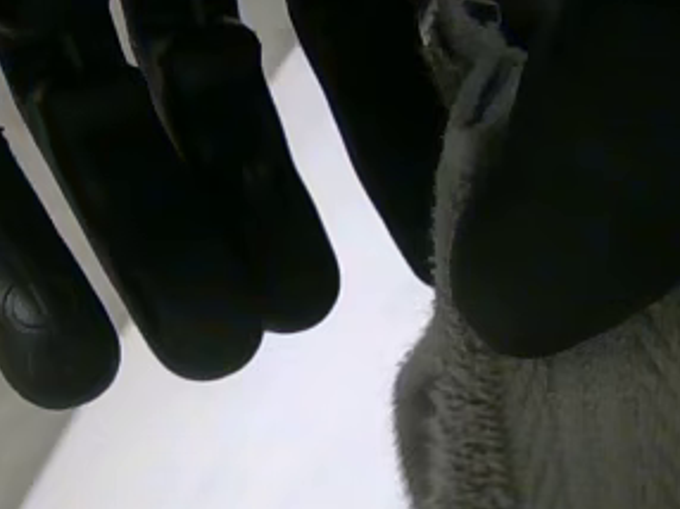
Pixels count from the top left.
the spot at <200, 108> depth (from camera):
15 cm.
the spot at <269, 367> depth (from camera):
43 cm.
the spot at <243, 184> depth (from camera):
14 cm.
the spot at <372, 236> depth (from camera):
44 cm.
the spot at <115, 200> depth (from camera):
14 cm.
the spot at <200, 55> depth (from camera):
15 cm.
